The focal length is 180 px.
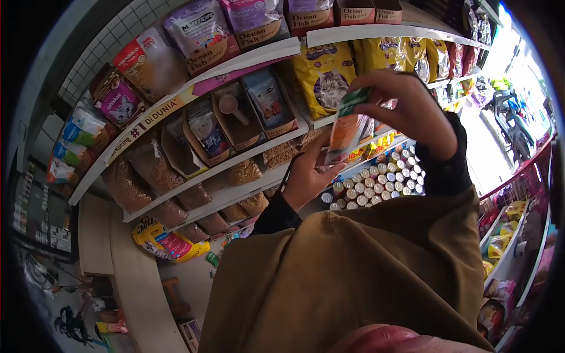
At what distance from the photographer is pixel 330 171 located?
298 mm

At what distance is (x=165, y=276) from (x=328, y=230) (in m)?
1.46

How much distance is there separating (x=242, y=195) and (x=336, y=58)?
68.2cm

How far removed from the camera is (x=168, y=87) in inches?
9.86

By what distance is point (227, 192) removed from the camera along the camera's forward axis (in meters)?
0.85

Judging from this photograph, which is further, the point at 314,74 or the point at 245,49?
the point at 314,74

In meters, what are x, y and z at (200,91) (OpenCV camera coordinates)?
(-0.159, -0.170, 0.287)

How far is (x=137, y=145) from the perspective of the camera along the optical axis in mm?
401

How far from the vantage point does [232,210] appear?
3.173ft

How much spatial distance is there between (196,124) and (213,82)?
23.0cm

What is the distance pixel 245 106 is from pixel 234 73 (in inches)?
11.17

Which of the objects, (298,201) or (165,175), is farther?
(165,175)

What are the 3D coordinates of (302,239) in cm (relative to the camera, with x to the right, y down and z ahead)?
(2.9, 9.5, 29.2)

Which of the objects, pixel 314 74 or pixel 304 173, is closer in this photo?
pixel 304 173

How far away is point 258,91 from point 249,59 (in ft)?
0.72

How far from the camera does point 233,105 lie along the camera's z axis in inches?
20.13

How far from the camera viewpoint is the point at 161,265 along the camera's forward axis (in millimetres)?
1063

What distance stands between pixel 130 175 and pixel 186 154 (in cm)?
22.2

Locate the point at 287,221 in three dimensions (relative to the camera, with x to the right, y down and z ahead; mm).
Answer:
(4, 70, 316)

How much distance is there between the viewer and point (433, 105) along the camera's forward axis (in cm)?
13.9

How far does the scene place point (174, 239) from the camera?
1.03m
